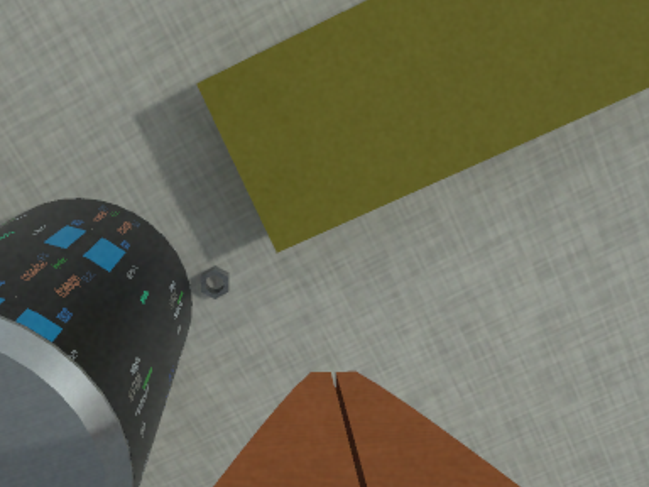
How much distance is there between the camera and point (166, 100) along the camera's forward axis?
204 mm

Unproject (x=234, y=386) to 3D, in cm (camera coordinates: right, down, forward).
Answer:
(-3.5, 5.4, 23.2)

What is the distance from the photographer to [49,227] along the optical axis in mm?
165

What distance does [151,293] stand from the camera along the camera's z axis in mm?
168

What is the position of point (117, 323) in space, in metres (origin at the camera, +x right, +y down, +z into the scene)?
(-0.048, 0.018, 0.138)

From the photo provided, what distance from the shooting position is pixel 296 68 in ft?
0.586

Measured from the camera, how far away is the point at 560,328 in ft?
0.778

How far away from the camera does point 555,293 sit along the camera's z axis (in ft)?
0.765

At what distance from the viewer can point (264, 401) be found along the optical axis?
23.5 centimetres

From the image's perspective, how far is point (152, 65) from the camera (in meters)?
0.201
